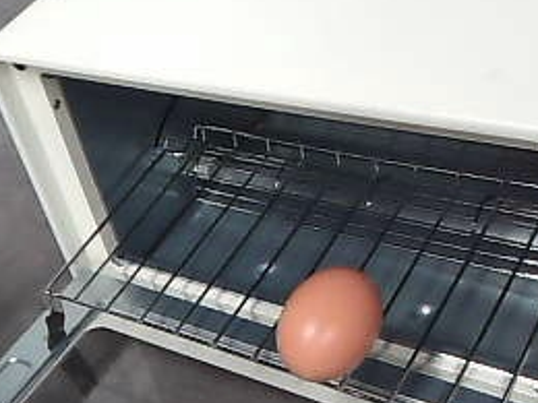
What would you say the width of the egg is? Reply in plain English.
It measures about 4.7 cm.

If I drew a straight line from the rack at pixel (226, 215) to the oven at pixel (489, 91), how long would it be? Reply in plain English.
The distance is about 27.9 cm.

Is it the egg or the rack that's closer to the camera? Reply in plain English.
The egg, it seems.

